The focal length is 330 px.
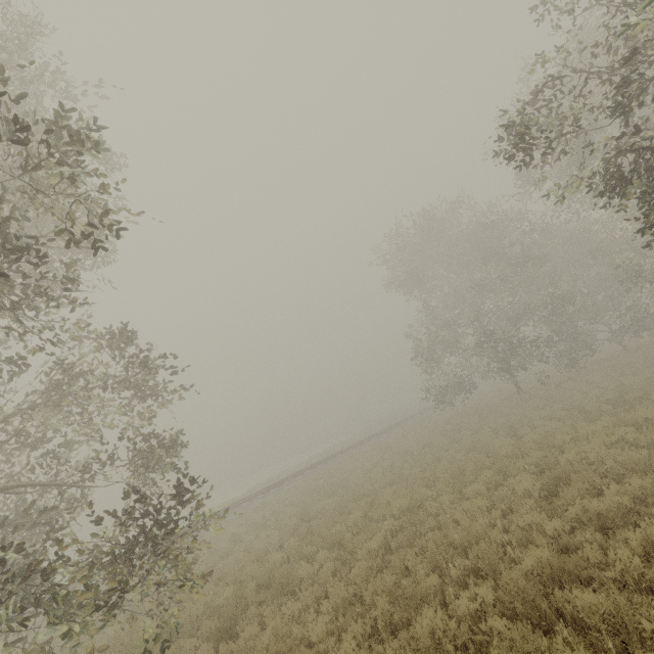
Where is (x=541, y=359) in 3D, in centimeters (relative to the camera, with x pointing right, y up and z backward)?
(1370, -206, -2092)

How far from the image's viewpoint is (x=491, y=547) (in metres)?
6.48

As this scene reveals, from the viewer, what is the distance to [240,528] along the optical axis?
1727 cm

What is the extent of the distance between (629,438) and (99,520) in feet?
44.1

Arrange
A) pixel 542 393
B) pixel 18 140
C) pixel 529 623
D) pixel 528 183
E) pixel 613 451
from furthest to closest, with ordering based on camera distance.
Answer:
pixel 542 393 → pixel 528 183 → pixel 613 451 → pixel 529 623 → pixel 18 140

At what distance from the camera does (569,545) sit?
19.7ft

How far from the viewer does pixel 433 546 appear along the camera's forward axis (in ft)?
23.7

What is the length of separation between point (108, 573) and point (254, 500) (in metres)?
17.1

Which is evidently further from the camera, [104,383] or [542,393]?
[542,393]

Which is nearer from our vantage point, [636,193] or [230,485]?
[636,193]

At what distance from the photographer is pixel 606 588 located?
4.66m

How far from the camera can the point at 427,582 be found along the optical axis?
6.13 m

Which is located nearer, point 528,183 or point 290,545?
point 290,545

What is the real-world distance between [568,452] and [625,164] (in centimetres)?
1578

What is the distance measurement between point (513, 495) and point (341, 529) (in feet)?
18.5

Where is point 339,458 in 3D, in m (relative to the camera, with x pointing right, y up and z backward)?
(1.11, -11.44, -28.50)

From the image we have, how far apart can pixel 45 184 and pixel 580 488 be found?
40.2ft

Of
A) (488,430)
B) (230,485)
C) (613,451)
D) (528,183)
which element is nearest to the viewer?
(613,451)

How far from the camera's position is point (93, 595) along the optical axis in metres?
6.23

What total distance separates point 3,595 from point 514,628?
314 inches

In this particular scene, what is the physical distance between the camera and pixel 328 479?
21906mm

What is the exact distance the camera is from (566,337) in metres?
22.6
